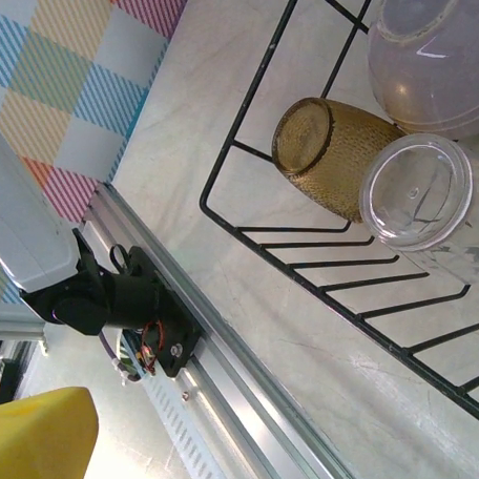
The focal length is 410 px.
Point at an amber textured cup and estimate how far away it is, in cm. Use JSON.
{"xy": [326, 145], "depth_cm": 23.8}
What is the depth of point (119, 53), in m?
0.633
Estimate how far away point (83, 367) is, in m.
0.615
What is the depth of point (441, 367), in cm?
26.6
